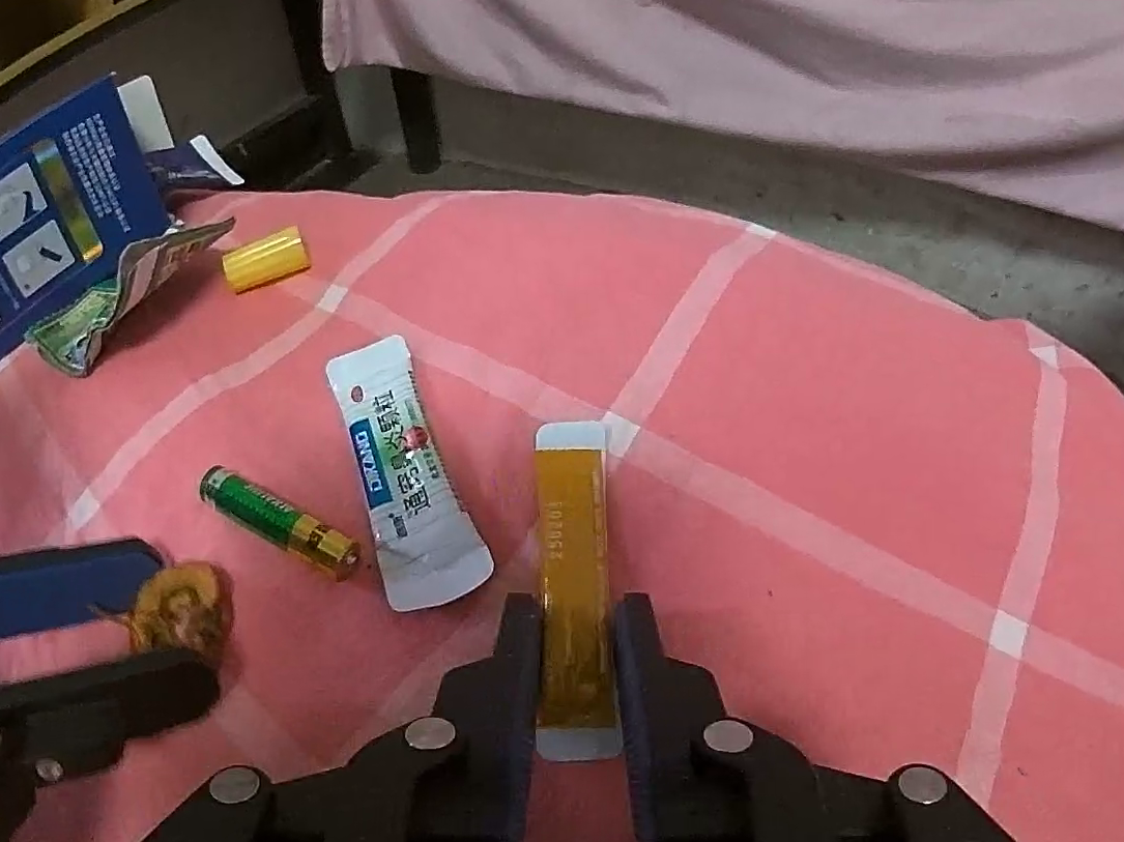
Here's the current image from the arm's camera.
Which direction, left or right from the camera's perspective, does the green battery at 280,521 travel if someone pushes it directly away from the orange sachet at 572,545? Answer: left
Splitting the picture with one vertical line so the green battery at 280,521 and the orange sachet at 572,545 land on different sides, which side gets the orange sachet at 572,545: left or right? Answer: right
